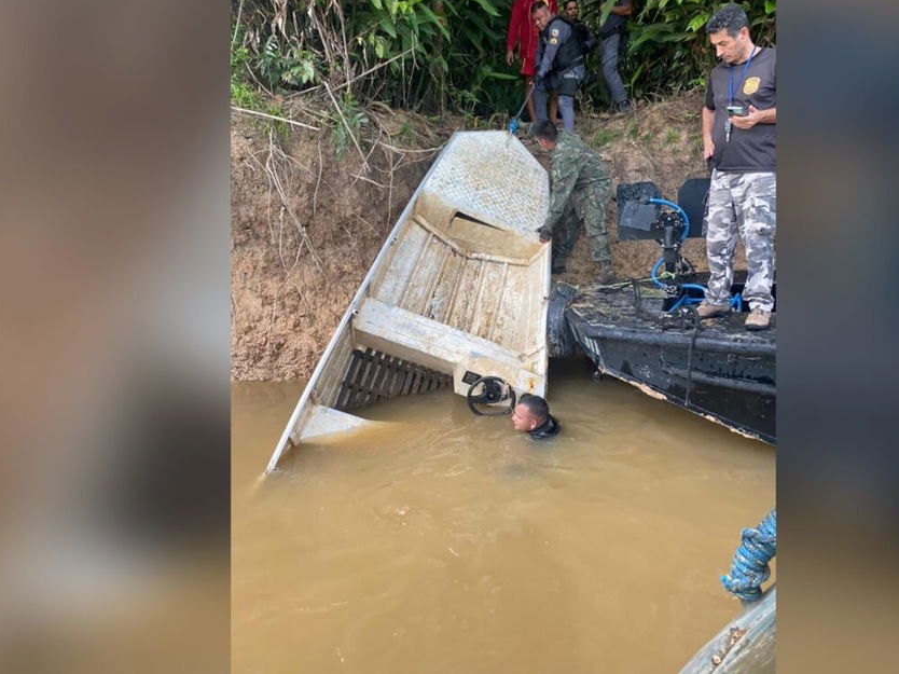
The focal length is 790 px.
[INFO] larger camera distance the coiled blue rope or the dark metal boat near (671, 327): The dark metal boat
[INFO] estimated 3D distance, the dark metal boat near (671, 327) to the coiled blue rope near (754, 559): 6.7 feet
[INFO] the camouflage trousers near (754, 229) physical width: 1.2 feet
